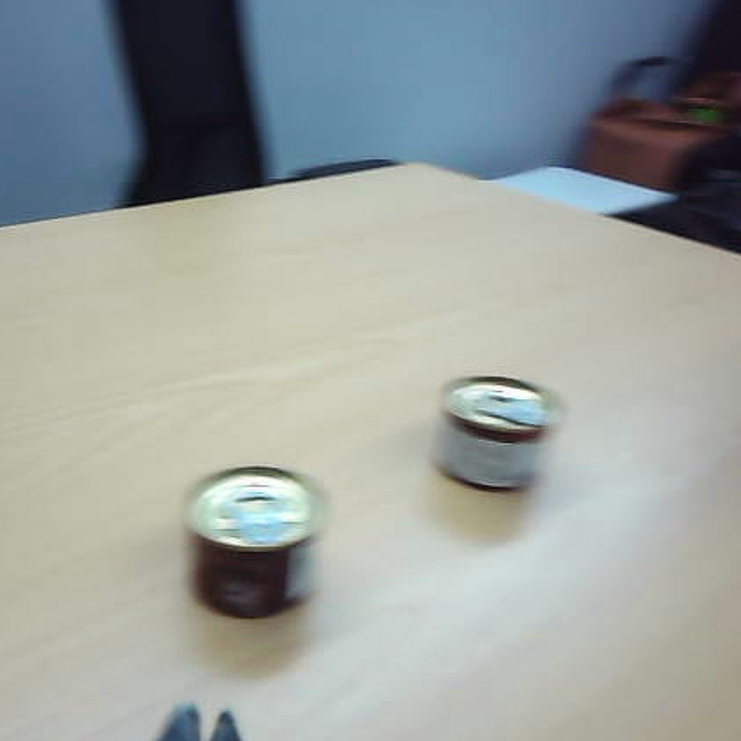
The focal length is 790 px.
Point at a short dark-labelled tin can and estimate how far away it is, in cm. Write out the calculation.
Pixel: (254, 517)
Endpoints: (255, 466), (255, 615)
Span in the image = 615 - 466 = 149 px
Real span ≈ 6.3 cm
Distance from the camera = focal length × real span / span in the image = 790 × 6.3 / 149 = 33.4 cm
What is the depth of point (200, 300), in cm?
60.6
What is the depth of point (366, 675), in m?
0.296
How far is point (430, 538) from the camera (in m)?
0.367
